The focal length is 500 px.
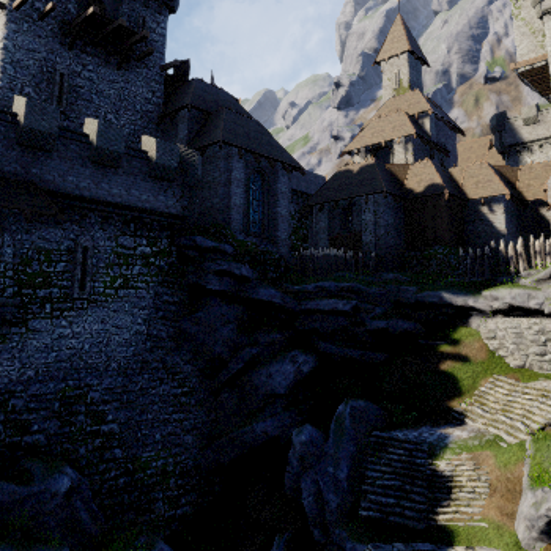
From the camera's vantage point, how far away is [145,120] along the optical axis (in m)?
30.4

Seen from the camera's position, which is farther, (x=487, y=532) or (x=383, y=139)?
(x=383, y=139)

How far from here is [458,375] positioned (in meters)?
25.7

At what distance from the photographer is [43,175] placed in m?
19.8

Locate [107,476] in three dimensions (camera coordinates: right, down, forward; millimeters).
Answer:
(-6610, 7721, 21085)

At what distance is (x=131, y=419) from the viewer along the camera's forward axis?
884 inches

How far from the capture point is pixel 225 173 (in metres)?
27.5

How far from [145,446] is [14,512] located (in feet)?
20.7

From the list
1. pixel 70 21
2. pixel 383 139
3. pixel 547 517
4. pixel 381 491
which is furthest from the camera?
pixel 383 139

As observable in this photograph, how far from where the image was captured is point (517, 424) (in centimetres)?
2052

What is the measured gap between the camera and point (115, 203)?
22118 millimetres

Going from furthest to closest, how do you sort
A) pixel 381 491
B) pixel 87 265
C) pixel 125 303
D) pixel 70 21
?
pixel 70 21
pixel 125 303
pixel 87 265
pixel 381 491

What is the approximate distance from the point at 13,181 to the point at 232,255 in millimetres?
11091

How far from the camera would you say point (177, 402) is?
24.1 metres

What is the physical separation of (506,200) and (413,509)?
23.8 m

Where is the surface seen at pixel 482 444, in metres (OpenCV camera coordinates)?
(8.00, 6.37, 20.54)

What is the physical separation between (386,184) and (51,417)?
24.7 m

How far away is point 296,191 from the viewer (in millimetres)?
51081

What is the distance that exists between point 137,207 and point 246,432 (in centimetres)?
1144

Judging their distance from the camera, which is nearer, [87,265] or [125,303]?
[87,265]

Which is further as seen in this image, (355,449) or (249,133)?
(249,133)

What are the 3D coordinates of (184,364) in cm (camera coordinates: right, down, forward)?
(-428, 403, 2457)

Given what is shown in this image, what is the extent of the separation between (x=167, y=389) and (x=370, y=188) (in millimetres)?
19363
